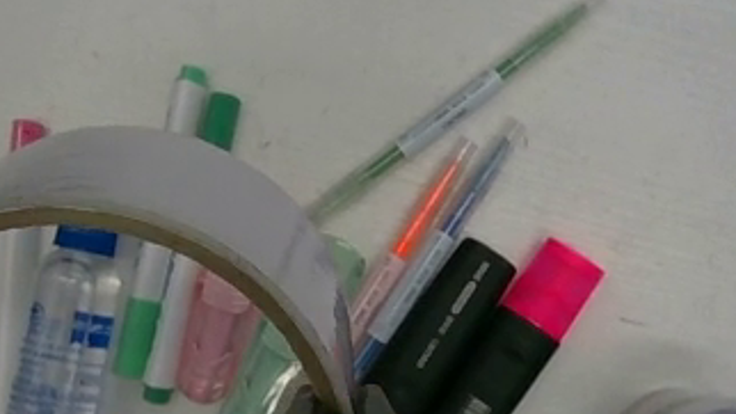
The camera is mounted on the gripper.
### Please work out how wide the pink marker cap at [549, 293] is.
Around 0.027 m, I'd say.

